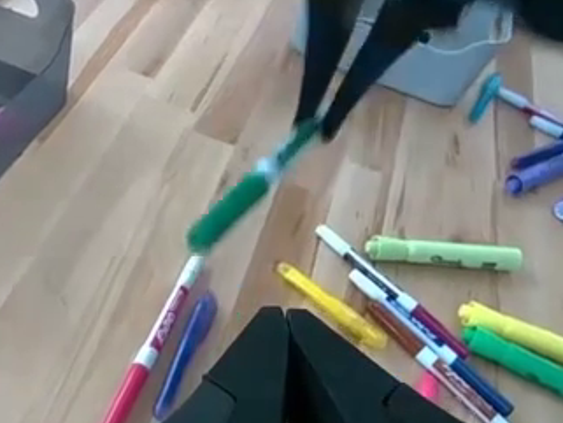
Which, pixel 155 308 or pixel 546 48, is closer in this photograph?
pixel 155 308

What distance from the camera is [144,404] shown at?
319mm

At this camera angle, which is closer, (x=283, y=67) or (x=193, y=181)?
(x=193, y=181)

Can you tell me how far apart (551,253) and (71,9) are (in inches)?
16.46

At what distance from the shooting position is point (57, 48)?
401 mm

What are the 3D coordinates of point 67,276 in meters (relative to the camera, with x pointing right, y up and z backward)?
(-0.139, -0.042, -0.359)

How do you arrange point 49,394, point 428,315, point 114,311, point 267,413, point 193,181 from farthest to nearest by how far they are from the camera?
1. point 193,181
2. point 428,315
3. point 114,311
4. point 49,394
5. point 267,413

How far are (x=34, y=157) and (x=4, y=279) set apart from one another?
108 mm

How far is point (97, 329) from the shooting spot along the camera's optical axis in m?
0.341

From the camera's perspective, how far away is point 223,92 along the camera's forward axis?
50.8 centimetres

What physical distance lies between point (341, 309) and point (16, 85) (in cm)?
30.9

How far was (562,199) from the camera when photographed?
20.68 inches

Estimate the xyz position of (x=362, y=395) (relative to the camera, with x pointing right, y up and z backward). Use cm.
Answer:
(1.0, -2.3, -7.1)

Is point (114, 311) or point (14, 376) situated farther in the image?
point (114, 311)

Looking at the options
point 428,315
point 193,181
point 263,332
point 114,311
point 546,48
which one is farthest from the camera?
point 546,48

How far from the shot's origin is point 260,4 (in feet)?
2.001

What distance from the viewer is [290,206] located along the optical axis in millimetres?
442

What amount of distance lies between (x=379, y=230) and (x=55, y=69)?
27.1 centimetres

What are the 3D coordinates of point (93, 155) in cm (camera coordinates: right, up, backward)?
(-14.3, 4.3, -42.7)

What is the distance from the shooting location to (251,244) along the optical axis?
0.411 meters

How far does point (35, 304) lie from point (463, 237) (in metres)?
0.326

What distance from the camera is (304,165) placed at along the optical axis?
18.68 inches

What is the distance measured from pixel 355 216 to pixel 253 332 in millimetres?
365
